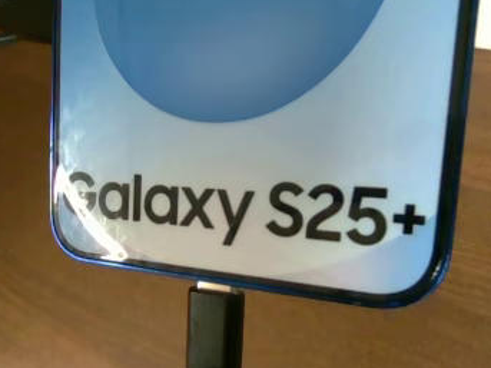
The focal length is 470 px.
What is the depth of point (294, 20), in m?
0.070
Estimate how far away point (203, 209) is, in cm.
7.6
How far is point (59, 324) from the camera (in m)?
0.487
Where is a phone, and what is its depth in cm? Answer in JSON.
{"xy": [259, 105], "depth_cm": 7.2}
